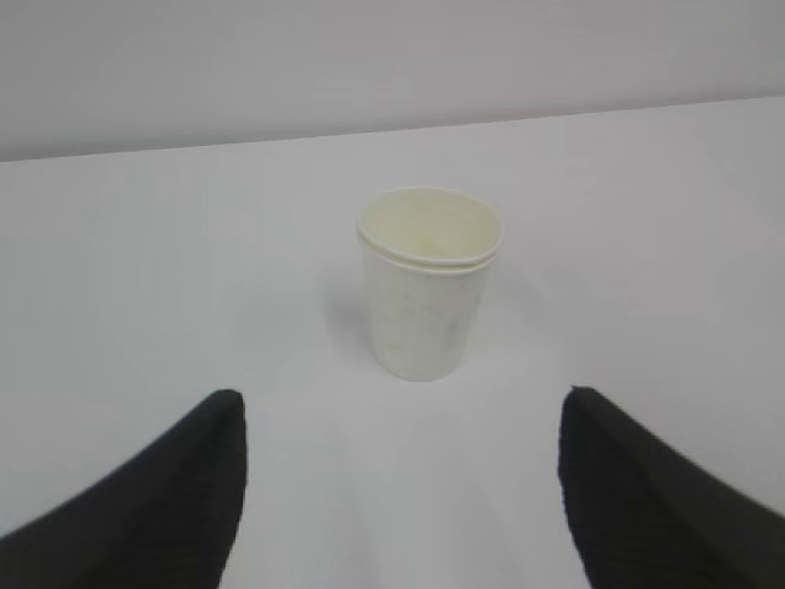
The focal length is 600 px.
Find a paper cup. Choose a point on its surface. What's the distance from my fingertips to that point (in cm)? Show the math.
Where the fingertips would meet: pixel (404, 433), depth ≈ 12.0 cm
Paper cup: pixel (432, 239), depth ≈ 33.9 cm
Ahead = object depth - fingertip depth = 33.9 - 12.0 = 21.9 cm
Right of the fingertips ≈ 2.0 cm
Down from the fingertips ≈ -5.1 cm
Distance = √(ahead² + right² + down²) = √(21.9² + 2.0² + (-5.1)²) = 22.6 cm
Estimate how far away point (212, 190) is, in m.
0.488
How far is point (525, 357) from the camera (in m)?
0.351
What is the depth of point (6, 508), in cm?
26.6
